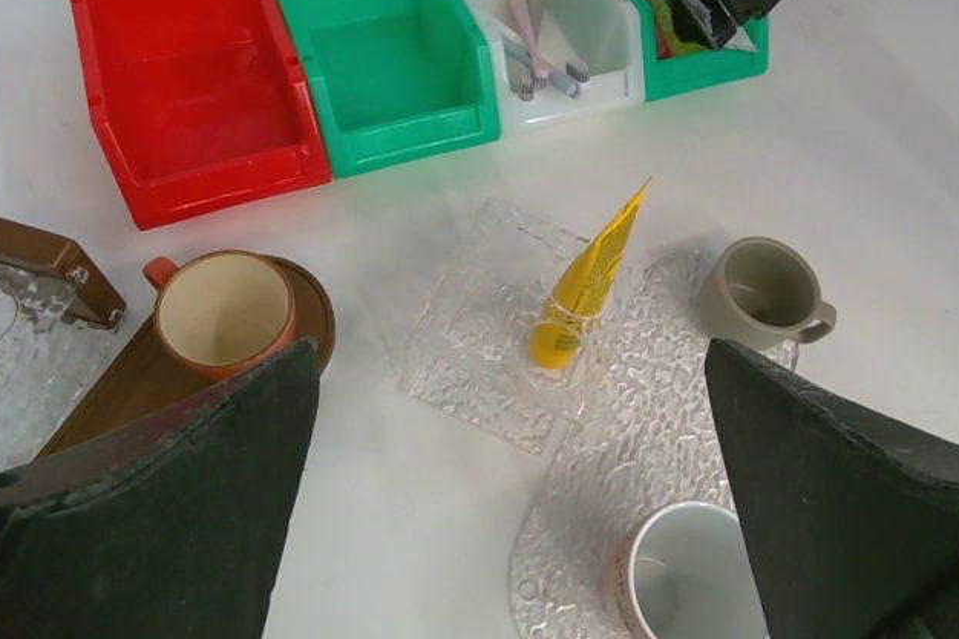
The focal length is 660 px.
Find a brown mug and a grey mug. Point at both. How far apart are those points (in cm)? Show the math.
Brown mug: pixel (222, 308), depth ≈ 32.7 cm
Grey mug: pixel (760, 288), depth ≈ 44.4 cm
Gap across the image ≈ 31.0 cm
Depth gap = 44.4 - 32.7 = 11.7 cm
Total distance = sqrt(gap across the image^2 + depth gap^2) = sqrt(31.0^2 + 11.7^2) = 33.1 cm
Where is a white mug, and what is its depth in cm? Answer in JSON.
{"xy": [685, 578], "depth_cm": 35.5}
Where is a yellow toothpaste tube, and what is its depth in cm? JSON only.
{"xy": [587, 279], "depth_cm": 33.1}
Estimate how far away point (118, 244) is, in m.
0.42
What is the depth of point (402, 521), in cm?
36.3
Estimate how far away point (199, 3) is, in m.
0.47
